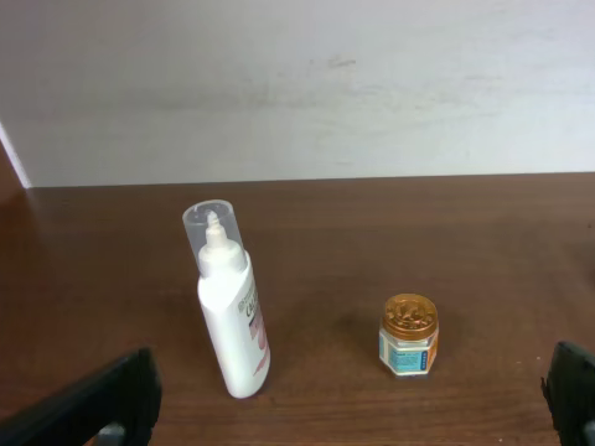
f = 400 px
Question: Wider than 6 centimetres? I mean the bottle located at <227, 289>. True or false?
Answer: False

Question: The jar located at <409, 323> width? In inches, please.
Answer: ~1.6 inches

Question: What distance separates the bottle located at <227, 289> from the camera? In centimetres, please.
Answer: ~24.0 centimetres

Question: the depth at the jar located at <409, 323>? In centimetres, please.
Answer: ~28.1 centimetres

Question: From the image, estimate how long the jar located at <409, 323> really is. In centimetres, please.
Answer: ~5.9 centimetres

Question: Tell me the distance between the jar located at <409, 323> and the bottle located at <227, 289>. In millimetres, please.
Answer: ~125 millimetres

